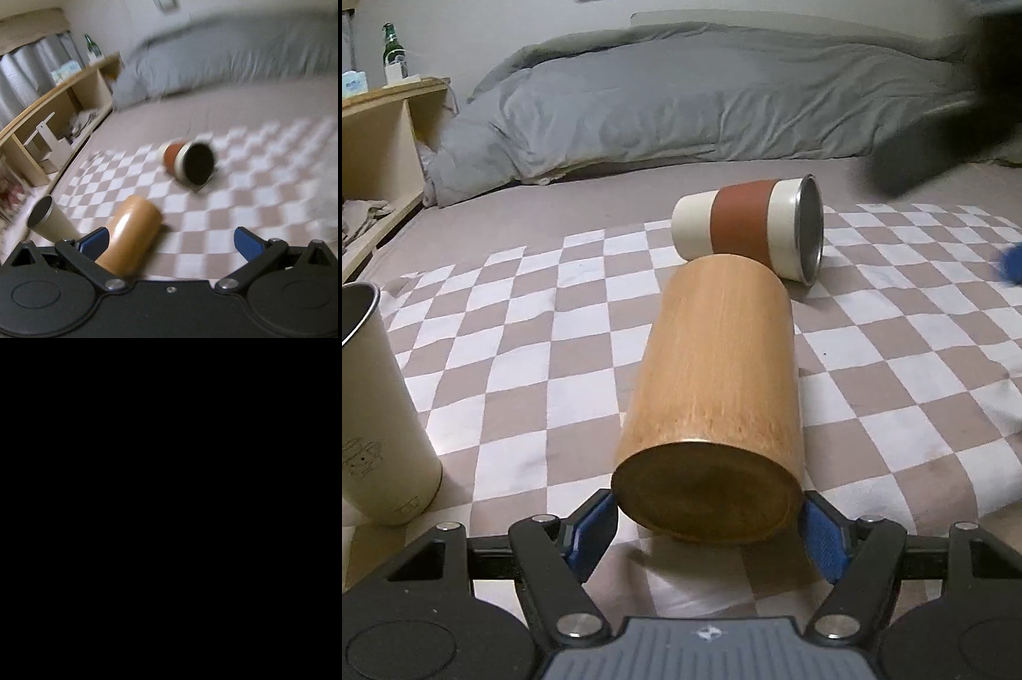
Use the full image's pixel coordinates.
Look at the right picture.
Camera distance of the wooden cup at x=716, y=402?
The camera is separated from the wooden cup at x=716, y=402 by 5.3 in.
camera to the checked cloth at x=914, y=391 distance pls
Looking through the camera, the checked cloth at x=914, y=391 is about 8.9 in away.
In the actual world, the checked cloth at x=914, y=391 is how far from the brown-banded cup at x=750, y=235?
The Euclidean distance from the checked cloth at x=914, y=391 to the brown-banded cup at x=750, y=235 measures 5.9 in.
